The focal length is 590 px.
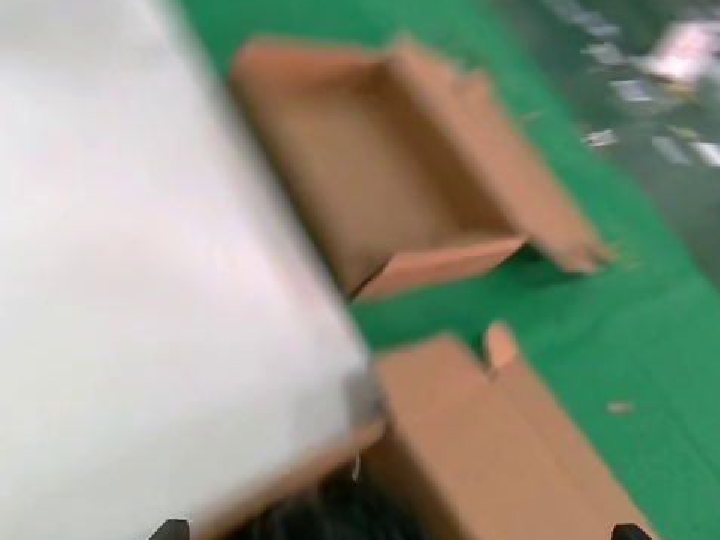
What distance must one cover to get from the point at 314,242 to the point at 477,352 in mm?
164

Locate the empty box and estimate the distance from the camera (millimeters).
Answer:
(379, 177), 569 millimeters

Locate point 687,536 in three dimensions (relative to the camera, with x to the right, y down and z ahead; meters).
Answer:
(0.275, 0.224, 0.484)

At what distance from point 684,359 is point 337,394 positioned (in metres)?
0.451

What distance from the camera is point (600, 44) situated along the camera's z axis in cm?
349.2

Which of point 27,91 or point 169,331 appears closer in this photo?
point 169,331

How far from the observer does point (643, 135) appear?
3.029 m

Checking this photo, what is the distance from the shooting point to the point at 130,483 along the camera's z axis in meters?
0.291

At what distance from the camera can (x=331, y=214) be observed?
438 mm

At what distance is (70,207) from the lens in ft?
1.222

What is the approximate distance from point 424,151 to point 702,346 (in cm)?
39.7

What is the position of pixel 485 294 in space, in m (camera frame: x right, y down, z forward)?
(0.115, 0.023, 0.544)

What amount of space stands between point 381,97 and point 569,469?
0.410 meters

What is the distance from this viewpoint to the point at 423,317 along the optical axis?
485 mm

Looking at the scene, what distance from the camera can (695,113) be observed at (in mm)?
3594

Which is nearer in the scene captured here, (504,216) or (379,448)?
(379,448)

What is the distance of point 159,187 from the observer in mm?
418
